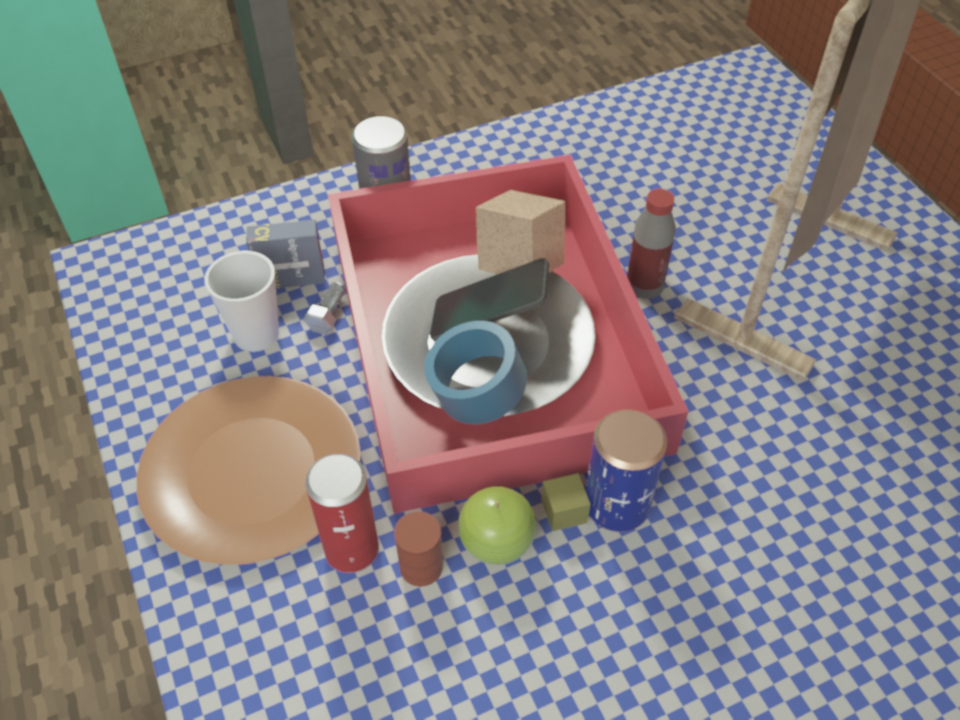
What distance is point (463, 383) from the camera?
106.8 cm

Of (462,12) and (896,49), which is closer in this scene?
(896,49)

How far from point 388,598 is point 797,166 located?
55.4 cm

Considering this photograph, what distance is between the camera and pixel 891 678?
868 mm

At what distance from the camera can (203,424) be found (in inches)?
40.70

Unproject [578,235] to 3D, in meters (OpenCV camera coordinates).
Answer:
(0.120, -0.152, 1.194)

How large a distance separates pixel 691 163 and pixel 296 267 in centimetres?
54.5

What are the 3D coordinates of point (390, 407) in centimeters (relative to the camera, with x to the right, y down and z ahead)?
(-9.7, 5.1, 105.3)

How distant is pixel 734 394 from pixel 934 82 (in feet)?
5.01

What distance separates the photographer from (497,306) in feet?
3.48

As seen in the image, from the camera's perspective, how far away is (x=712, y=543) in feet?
3.13

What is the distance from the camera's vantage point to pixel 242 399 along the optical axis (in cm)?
105.1

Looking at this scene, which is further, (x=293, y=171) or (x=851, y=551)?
(x=293, y=171)

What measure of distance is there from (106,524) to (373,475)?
0.99 metres

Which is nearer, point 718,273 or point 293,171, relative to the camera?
point 718,273

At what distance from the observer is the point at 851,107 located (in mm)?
922

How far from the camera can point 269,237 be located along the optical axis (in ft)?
3.63

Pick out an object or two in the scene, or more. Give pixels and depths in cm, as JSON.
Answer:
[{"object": "can", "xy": [381, 152], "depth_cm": 114.0}, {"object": "bottle", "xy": [652, 245], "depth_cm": 108.5}]
